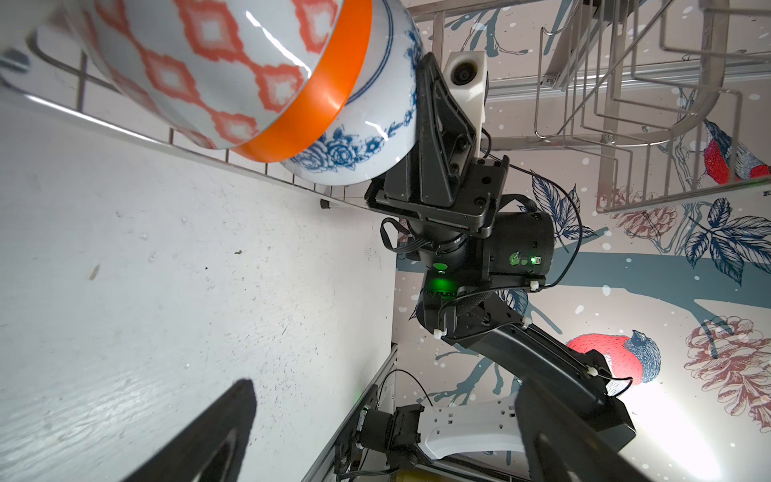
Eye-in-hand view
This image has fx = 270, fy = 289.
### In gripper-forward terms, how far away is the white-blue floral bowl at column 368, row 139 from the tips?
8.7cm.

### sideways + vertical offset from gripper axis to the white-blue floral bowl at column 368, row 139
Left by 0.7cm, then up by 6.6cm.

